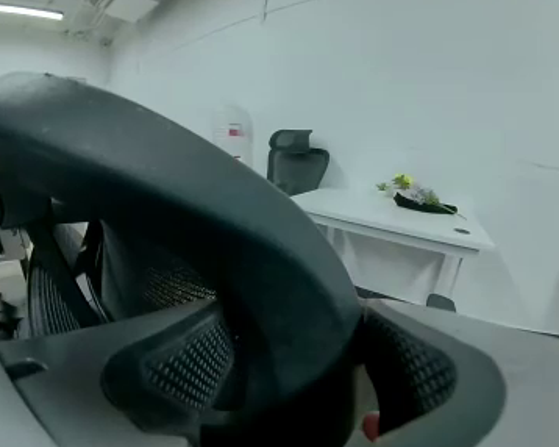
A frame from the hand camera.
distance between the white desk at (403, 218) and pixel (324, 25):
152 centimetres
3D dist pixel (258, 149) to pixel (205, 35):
158 centimetres
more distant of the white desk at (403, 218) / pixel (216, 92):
Pixel (216, 92)
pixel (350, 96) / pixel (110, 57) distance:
566 centimetres
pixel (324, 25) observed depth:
138 centimetres
